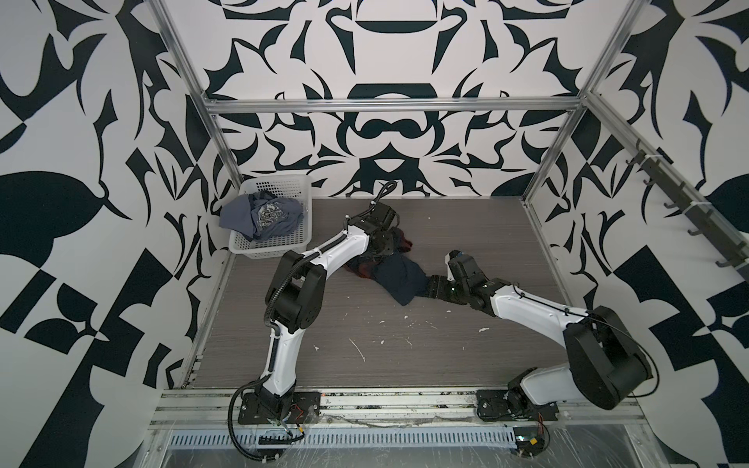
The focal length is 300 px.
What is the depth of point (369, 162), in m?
1.154
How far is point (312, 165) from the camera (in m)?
1.164
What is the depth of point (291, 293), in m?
0.552
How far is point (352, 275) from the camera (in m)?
0.984
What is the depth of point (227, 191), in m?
1.146
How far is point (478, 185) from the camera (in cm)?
124.0
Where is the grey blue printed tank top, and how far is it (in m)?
(263, 216), 1.071 m
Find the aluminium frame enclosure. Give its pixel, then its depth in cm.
(208, 106), 94.1 cm
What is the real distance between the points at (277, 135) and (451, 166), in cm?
66.7
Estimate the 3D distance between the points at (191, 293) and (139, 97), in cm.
55.6
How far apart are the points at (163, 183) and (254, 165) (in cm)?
39.0
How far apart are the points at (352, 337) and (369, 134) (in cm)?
68.3
